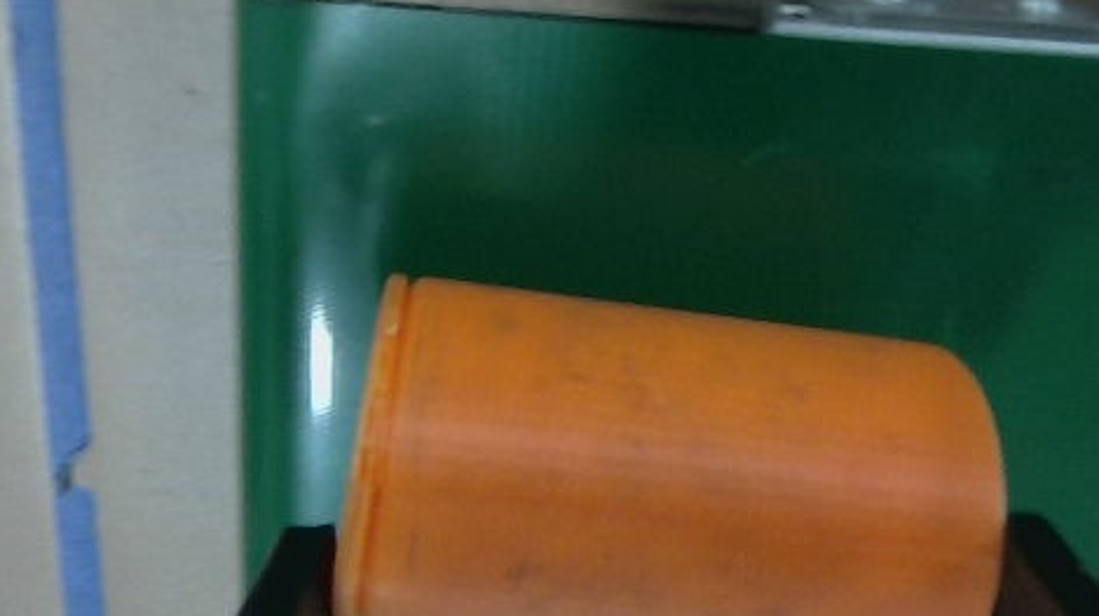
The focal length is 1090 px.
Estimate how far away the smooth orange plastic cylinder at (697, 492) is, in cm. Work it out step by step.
Actual span ≈ 8.4 cm
Opposite edges: (360, 448), (1001, 533)
Span in pixels = sqrt((1001 - 360)^2 + (533 - 448)^2) = 647 px
Distance = focal length * actual span / span in pixels = 1090 * 8.4 / 647 = 14.2 cm
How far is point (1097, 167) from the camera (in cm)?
17.1
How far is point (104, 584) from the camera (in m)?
0.273
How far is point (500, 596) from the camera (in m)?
0.140
